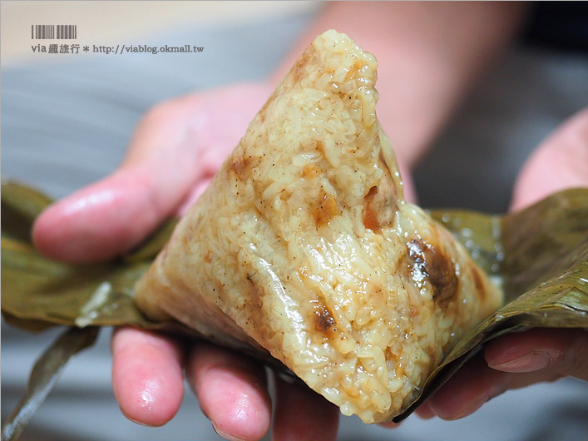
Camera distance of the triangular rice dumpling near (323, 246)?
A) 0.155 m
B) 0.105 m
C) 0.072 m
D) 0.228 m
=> D
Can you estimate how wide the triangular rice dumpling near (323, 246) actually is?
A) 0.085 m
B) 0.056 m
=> A
